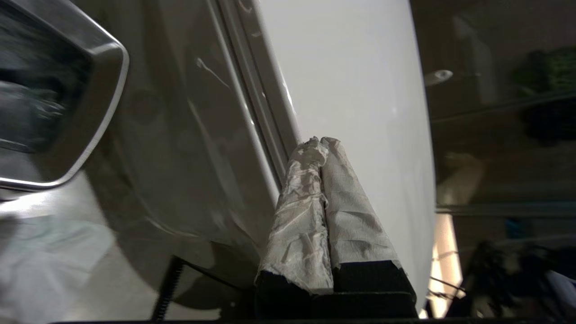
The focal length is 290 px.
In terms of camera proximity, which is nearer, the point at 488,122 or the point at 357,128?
the point at 357,128

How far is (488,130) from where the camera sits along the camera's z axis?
5.286 feet

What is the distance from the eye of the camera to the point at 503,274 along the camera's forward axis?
0.64m

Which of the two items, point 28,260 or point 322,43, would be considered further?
point 28,260

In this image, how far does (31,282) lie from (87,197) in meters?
0.15

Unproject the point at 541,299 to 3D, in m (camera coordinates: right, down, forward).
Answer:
(0.522, 0.273, 0.599)

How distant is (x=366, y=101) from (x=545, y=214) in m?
1.21

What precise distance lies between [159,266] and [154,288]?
0.04m

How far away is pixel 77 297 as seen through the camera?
491mm

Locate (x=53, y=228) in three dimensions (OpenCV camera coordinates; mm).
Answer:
(-392, 102, 481)

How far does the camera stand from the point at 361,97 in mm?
320

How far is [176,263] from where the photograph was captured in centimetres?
62.2

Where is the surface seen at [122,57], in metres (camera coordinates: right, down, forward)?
(-0.167, -0.110, 0.291)

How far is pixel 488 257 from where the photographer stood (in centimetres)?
67.5

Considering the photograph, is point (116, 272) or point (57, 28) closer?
point (57, 28)

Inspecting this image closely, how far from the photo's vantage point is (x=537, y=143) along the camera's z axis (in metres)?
1.48

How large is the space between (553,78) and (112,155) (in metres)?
1.84

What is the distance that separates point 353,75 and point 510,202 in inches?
48.09

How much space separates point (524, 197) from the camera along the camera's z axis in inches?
45.57

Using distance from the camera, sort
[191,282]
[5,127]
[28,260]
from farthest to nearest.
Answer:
[191,282] > [28,260] > [5,127]

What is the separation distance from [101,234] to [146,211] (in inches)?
3.41

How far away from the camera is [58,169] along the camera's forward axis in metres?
0.26

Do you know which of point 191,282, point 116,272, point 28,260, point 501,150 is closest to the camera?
point 28,260
